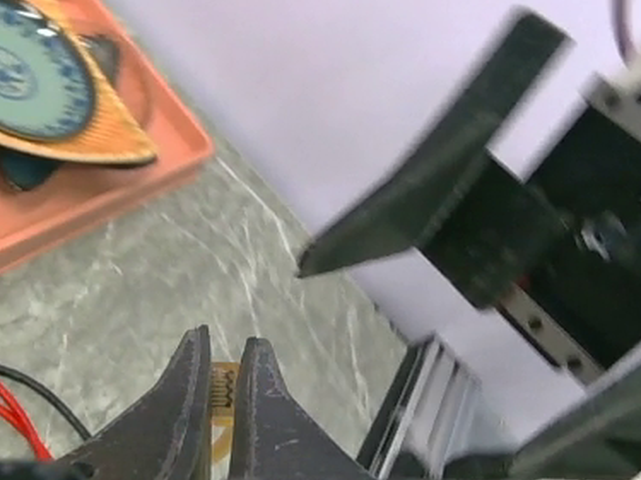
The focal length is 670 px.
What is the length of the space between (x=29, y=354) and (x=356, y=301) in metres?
0.402

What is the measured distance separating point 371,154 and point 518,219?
51.2 centimetres

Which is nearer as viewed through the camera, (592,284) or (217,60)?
(592,284)

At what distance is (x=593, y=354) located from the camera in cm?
25.5

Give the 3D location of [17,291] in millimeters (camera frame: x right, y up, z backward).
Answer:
(-223, -38, -474)

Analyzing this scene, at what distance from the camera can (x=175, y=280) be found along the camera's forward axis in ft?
1.934

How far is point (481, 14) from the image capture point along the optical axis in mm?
664

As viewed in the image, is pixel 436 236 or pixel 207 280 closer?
pixel 436 236

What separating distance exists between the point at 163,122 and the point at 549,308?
493 millimetres

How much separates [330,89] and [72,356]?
0.415m

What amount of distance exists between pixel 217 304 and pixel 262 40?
1.033ft

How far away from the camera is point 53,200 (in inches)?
20.47

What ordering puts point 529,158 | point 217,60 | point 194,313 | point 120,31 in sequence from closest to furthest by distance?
point 194,313 → point 120,31 → point 529,158 → point 217,60

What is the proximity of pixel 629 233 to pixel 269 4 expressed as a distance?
1.879 feet

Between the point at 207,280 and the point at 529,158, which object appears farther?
the point at 529,158

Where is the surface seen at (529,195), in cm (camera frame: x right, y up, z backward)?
(7.7, 1.6, -25.7)

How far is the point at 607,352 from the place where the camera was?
0.832 ft

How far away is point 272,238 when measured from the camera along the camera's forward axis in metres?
0.723

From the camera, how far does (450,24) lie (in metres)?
0.677

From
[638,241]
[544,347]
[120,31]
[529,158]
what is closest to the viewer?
[638,241]

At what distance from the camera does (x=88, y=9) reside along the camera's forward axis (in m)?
0.662

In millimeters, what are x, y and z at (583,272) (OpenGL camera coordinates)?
(97, -12, -257)

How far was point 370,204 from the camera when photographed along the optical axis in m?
0.231
